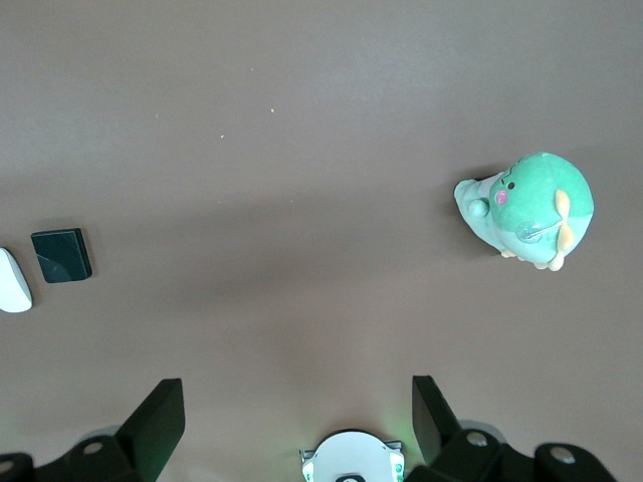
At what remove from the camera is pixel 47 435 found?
72.6 centimetres

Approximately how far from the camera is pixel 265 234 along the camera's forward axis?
60.2 centimetres

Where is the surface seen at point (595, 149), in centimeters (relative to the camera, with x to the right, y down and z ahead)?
(38.8, -13.4, 55.0)

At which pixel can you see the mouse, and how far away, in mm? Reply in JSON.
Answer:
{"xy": [13, 281], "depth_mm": 622}

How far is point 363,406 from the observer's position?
2.247 feet

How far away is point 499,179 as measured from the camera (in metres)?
0.447

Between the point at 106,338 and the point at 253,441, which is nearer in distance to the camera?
the point at 106,338

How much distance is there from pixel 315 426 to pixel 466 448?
2.181 ft

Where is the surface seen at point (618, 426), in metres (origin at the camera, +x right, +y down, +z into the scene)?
(0.519, 0.324, 0.680)

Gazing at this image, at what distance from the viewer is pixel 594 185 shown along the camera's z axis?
0.564 meters

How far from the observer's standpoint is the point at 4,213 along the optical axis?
0.605 meters

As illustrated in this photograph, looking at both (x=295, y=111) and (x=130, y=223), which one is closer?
(x=295, y=111)

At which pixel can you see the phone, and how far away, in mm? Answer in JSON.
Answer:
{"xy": [61, 256], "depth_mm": 604}

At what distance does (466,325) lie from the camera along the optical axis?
0.634 meters

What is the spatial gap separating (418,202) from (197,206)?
1.096 ft

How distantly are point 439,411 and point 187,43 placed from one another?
0.568m

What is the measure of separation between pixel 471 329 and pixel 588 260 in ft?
0.678

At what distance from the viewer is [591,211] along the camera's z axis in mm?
406

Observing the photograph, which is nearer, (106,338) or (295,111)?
(295,111)
